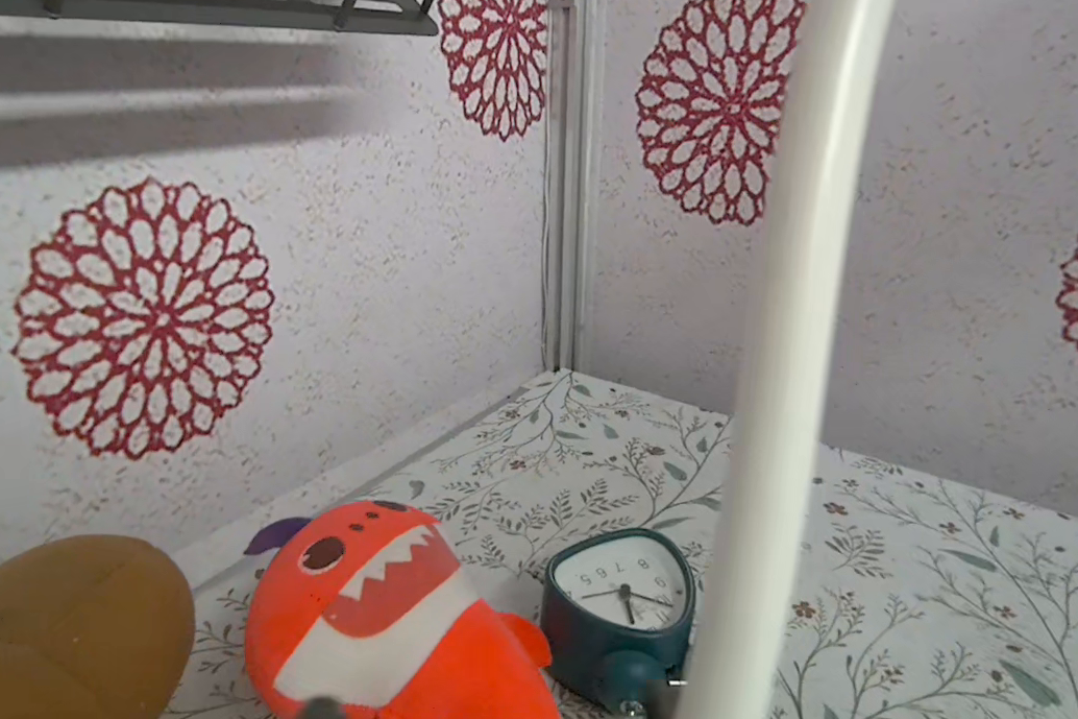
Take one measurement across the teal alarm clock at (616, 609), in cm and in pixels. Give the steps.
Physical size ≈ 9.3 cm
Endpoints: (606, 706), (626, 529)
Size in the image = √((626 - 606)² + (706 - 529)²) = 178 px
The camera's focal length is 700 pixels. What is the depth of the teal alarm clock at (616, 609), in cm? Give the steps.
Distance = focal length · physical size / size in the image = 700 · 9.3 / 178 = 36.6 cm
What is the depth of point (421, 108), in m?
0.58
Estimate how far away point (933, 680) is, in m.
0.39
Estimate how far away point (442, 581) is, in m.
0.33
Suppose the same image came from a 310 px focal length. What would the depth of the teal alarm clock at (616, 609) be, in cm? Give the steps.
Distance = focal length · physical size / size in the image = 310 · 9.3 / 178 = 16.2 cm
